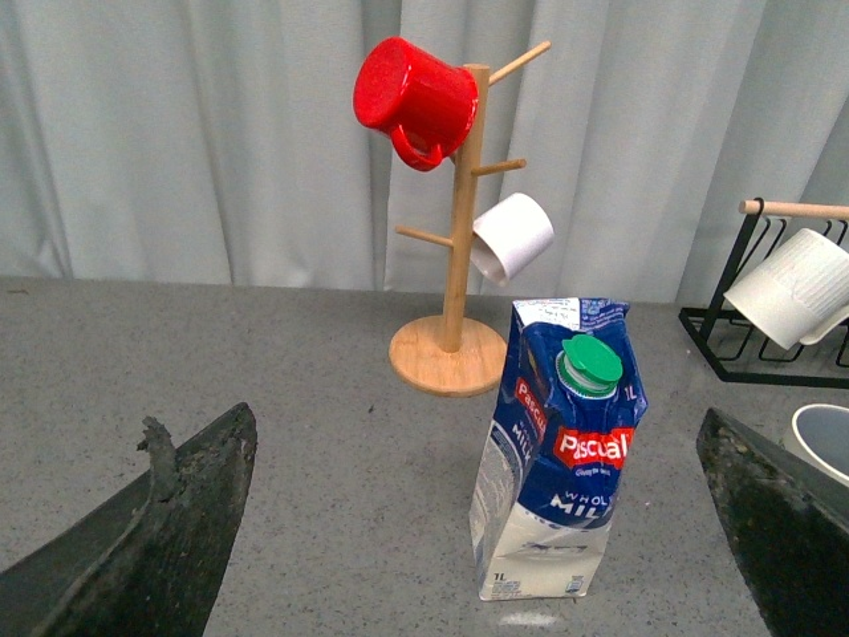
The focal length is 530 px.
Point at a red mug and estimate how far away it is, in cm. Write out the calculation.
Position in the image: (414, 98)
Edges: (357, 79), (467, 131)
Size in the image = sqrt((467 - 357)**2 + (131 - 79)**2) = 122 px
Real size ~ 9.3 cm
Distance = focal length * real size / size in the image = 530 * 9.3 / 122 = 40.4 cm
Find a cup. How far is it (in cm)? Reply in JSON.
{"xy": [793, 295], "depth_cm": 50.5}
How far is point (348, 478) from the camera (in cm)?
43.9
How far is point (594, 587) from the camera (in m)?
0.371
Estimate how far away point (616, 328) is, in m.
0.282
